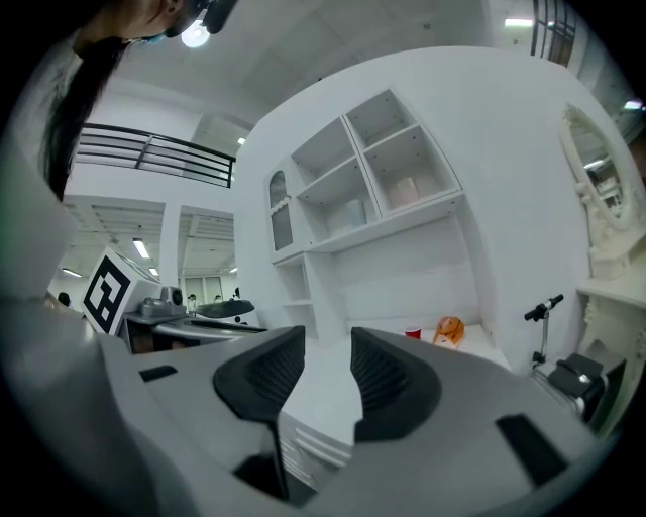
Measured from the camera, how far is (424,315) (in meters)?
0.615

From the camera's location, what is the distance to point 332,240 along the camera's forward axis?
66.0cm

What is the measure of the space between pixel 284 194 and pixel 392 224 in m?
0.634

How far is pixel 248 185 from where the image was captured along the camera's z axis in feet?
5.870

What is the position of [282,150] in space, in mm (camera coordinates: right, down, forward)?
(-439, -1057, 1337)

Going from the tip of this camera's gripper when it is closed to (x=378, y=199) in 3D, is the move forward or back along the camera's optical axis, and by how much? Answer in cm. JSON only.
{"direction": "forward", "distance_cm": 42.3}

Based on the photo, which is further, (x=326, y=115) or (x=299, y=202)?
(x=326, y=115)

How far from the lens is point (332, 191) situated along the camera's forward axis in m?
0.821

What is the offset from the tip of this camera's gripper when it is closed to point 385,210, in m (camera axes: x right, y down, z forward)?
(0.221, -0.215, 0.411)

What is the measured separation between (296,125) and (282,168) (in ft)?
2.594

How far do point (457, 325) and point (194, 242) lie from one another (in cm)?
421.3

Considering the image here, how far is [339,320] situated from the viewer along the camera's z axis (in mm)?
814

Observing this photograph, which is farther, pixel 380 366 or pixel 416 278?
pixel 416 278

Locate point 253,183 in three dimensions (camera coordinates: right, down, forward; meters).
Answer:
(-0.888, -0.895, 1.687)

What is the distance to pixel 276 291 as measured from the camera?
4.322 feet

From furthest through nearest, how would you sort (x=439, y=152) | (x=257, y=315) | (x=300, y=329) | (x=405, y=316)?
1. (x=257, y=315)
2. (x=405, y=316)
3. (x=439, y=152)
4. (x=300, y=329)

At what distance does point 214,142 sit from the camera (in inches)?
105.52

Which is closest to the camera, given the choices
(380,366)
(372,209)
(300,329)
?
(380,366)

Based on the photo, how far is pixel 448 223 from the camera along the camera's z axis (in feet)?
1.857

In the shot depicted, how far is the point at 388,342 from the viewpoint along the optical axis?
0.071m

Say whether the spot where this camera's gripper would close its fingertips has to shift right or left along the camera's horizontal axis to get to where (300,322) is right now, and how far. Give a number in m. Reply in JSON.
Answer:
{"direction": "left", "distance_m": 0.153}

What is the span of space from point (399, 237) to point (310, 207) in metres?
0.522

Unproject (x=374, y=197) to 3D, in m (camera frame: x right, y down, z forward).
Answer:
(0.185, -0.218, 0.536)

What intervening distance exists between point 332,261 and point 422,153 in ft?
2.433

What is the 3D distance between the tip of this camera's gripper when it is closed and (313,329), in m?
0.992

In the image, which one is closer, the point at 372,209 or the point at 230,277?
the point at 372,209

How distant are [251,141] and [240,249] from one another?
1.697 m
